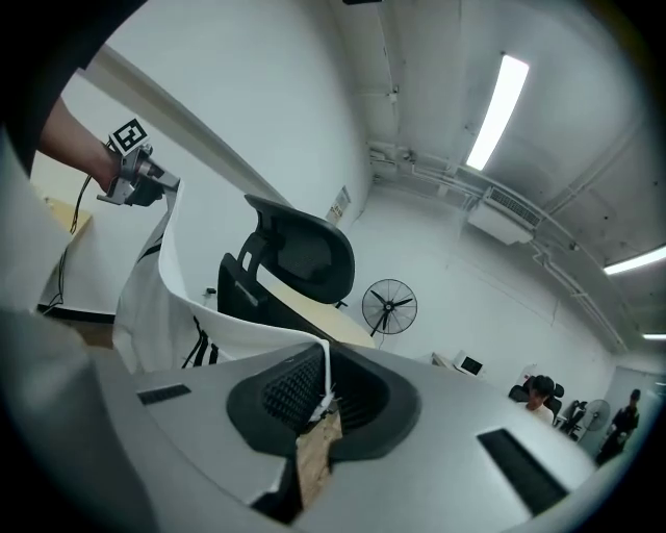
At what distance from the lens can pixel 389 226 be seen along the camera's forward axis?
8.731 ft

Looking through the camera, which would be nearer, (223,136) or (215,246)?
(223,136)

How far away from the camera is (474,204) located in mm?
2015

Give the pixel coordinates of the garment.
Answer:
[157,292]

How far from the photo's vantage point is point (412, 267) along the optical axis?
7.941 ft

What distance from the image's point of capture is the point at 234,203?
110.6 centimetres

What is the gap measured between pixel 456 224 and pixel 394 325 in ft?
6.61

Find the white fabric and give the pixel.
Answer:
(256, 333)

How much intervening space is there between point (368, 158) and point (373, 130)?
0.48m

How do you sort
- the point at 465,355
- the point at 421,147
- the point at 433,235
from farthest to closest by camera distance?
the point at 433,235
the point at 421,147
the point at 465,355

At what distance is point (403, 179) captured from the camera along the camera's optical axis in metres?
2.54

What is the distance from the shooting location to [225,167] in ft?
2.96

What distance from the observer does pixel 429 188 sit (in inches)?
94.48

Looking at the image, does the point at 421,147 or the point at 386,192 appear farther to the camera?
the point at 386,192

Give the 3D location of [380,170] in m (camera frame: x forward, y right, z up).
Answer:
(2.511, 0.860, 1.715)

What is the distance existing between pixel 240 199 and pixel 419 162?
254.2 centimetres

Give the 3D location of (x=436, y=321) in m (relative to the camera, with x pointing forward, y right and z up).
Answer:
(2.146, 1.640, -0.872)

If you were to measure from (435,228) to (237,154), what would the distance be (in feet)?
9.41

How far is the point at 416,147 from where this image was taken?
1.89 meters

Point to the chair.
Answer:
(291, 255)
